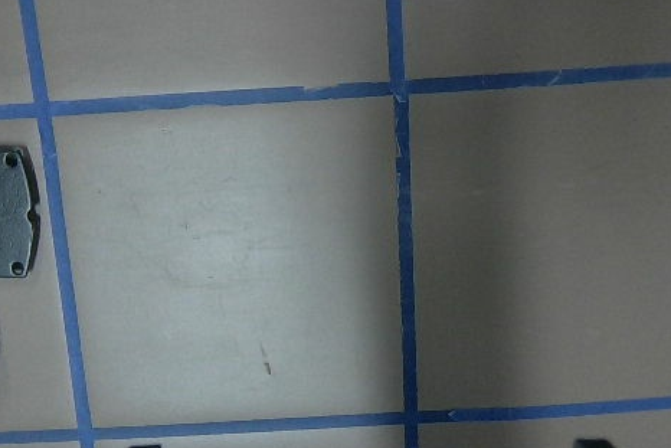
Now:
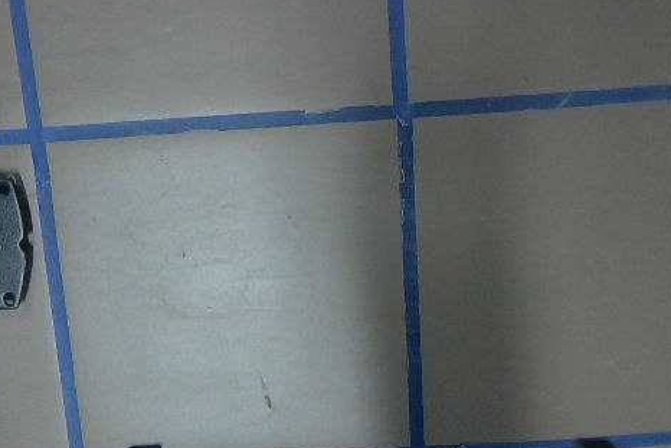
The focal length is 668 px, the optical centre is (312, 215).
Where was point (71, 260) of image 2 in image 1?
[77, 230]
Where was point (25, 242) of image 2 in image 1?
[32, 213]
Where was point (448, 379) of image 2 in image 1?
[441, 347]
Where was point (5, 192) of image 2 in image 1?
[12, 164]
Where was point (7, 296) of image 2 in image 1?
[16, 265]
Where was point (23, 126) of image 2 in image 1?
[30, 100]
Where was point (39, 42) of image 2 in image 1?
[46, 18]
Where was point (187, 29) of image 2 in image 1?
[190, 6]
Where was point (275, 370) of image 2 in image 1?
[275, 338]
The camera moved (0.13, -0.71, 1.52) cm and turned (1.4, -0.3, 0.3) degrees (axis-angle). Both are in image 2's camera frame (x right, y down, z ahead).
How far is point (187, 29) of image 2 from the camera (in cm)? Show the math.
In image 1: (190, 6)
Lens distortion: small
With the camera's turn undone = (190, 6) rotated by (-1.4, 0.3, -0.3) degrees = (193, 25)
Disparity in x = 193 - 187 = 6 px, too small to triangulate
Estimated depth ~ 42.5 cm
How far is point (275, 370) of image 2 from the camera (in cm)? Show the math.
In image 1: (275, 338)
Lens distortion: small
With the camera's turn undone = (275, 338) rotated by (-1.4, 0.3, -0.3) degrees = (279, 355)
Disparity in y = 355 - 370 = -15 px
Pixels from centre = 355 - 215 = 140 px
Depth = (focal length * move down - pixels from centre * move ahead) / disparity = (668 * (-0.71) - 140 * 1.52) / (-15) = (-474.28 - 212.8) / (-15) = -687.08 / (-15) = 45.8 cm
